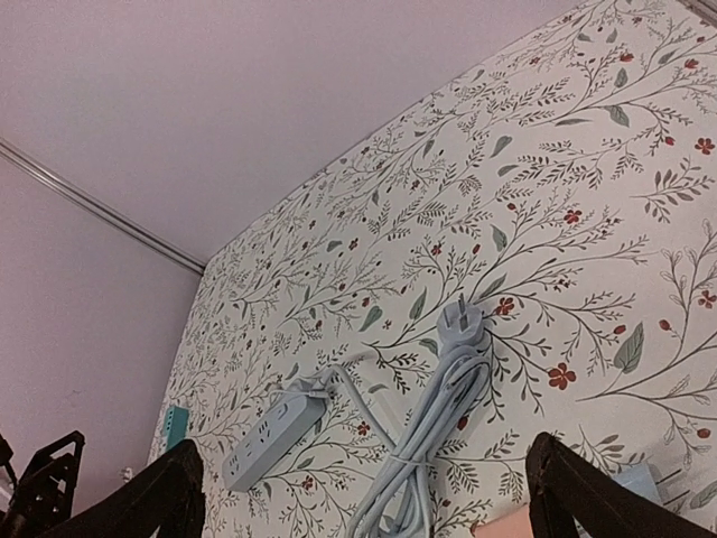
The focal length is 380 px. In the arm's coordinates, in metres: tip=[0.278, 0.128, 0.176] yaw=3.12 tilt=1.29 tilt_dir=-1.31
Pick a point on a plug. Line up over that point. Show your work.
Plug: at (461, 319)
Going straight down, the gripper lands at: (561, 485)
Error right in the image ≈ -0.038 m
Error up in the image ≈ 0.134 m
Image right, in the arm's axes = (cos(yaw), sin(yaw)) = (cos(3.12), sin(3.12)) = (-1.000, 0.022)
Image up, in the arm's axes = (-sin(yaw), cos(yaw)) = (-0.022, -1.000)
Move = error right × image right + error up × image up = -0.038 × (-1.000, 0.022) + 0.134 × (-0.022, -1.000) = (0.035, -0.135) m
New position = tip + move = (0.278, 0.128) + (0.035, -0.135) = (0.313, -0.007) m
Distance to move = √(0.035² + (-0.135)²) = 0.139 m
Lined up before moving (within 0.02 m)? 0.139 ≥ 0.02, so no
